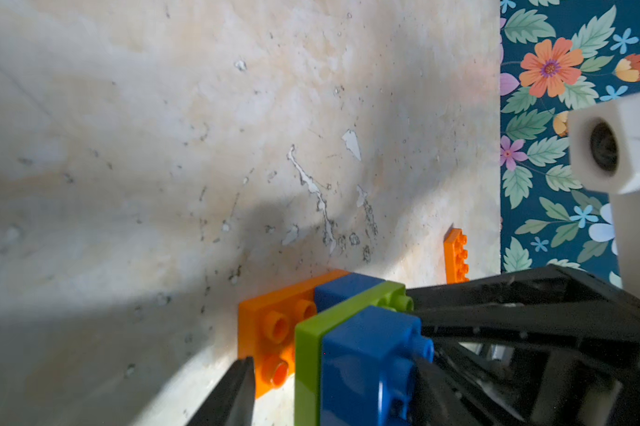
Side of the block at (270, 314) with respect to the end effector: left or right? left
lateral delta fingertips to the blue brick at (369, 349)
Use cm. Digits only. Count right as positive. 0.9
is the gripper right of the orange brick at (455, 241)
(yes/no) No.
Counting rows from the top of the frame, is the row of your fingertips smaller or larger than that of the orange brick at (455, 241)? Larger.
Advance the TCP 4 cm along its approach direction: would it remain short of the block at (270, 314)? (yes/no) No.
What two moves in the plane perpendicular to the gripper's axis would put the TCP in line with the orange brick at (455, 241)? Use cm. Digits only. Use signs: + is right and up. (12.1, -8.6)
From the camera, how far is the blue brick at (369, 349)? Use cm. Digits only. 8.3
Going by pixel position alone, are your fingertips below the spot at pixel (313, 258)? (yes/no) Yes.
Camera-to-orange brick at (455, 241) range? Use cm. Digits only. 30.8
